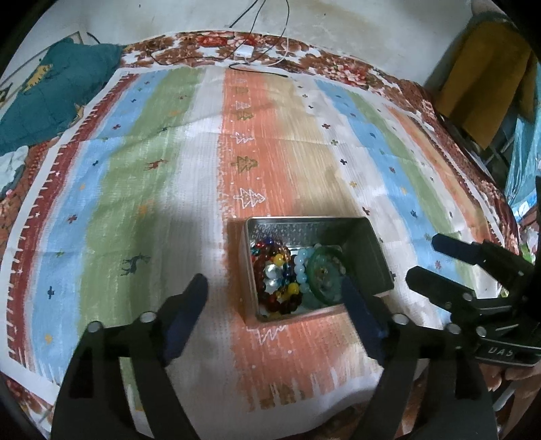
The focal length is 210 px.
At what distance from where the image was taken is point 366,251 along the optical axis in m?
0.220

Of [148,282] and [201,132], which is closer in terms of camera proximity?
[148,282]

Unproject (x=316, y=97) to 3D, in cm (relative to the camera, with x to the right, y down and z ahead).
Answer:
(12.4, -36.7, 51.9)

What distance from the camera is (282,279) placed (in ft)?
0.733

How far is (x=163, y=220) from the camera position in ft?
0.740

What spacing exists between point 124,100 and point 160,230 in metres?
0.419

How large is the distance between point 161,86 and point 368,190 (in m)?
0.560

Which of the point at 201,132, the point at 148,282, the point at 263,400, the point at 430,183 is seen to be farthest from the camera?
the point at 430,183

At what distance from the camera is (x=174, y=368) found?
0.144 metres

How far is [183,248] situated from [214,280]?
5.0 cm

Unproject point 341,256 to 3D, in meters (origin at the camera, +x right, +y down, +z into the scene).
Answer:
(0.085, 0.042, 0.252)

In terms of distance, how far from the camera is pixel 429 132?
0.729 metres

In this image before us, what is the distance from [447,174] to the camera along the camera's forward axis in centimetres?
53.5

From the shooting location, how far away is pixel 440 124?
800 millimetres

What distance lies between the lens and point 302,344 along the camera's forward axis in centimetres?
18.8

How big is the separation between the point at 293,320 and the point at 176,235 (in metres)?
0.158

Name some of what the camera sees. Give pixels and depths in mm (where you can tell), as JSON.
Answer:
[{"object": "pale blue bead bracelet", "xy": [300, 270]}, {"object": "yellow-brown bag", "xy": [479, 74]}, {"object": "green bangle", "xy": [326, 279]}, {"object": "striped cloth", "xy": [162, 176], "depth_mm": 261}, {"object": "metal tin", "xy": [368, 250], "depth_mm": 217}, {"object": "teal cushion", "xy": [50, 94]}]

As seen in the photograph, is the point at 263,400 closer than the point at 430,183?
Yes
